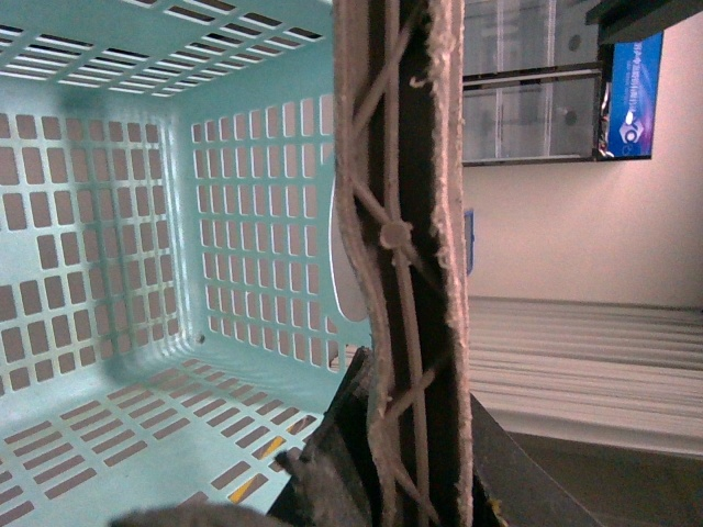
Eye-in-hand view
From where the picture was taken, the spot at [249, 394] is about 32.3 cm away.
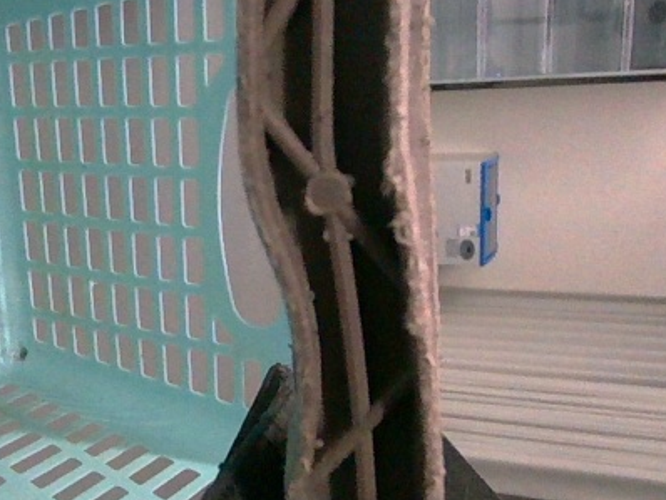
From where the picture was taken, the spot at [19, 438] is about 30.9 cm away.
